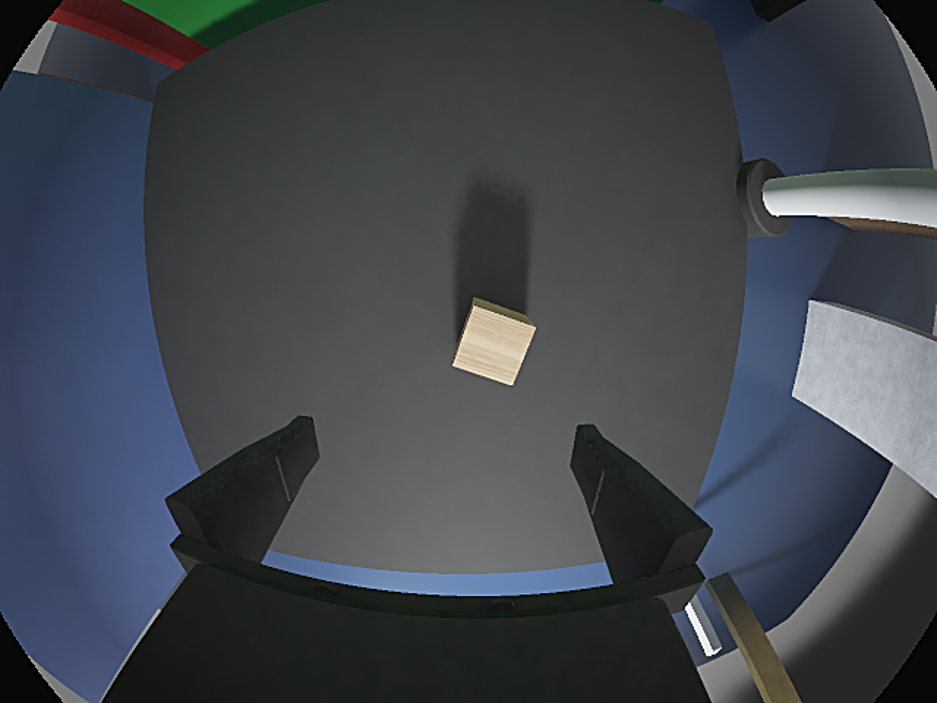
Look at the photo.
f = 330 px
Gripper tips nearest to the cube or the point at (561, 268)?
The cube.

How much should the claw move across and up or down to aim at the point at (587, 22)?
0.130 m to the right, 0.338 m up.

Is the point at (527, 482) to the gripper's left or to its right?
Right.

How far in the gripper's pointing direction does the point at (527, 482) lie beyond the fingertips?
0.184 m.

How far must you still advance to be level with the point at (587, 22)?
0.167 m.

